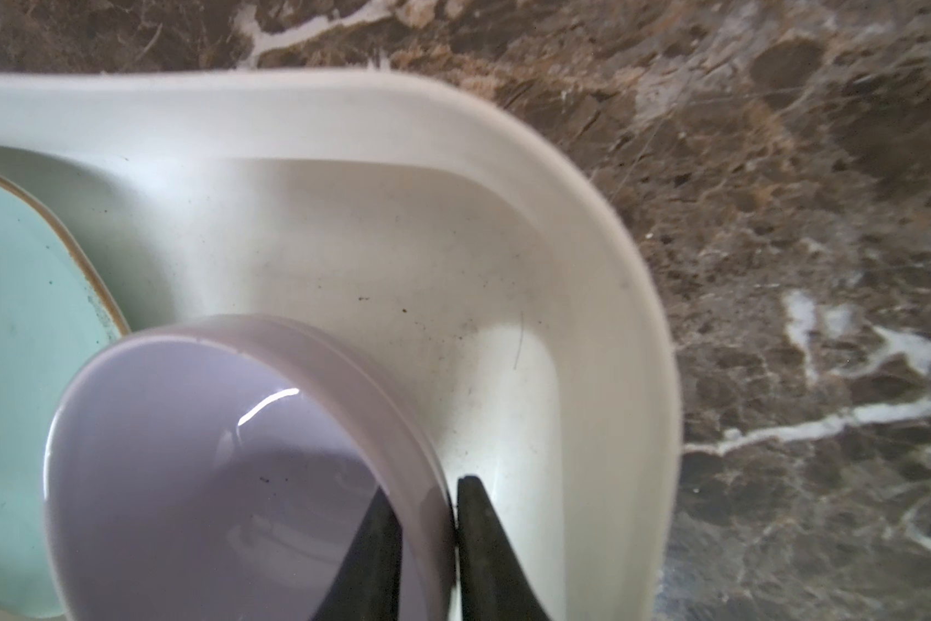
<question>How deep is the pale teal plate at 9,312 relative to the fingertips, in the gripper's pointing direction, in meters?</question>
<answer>0.090</answer>
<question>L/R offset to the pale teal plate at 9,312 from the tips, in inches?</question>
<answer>left by 7.7</answer>
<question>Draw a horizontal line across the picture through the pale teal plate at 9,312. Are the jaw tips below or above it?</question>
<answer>below</answer>
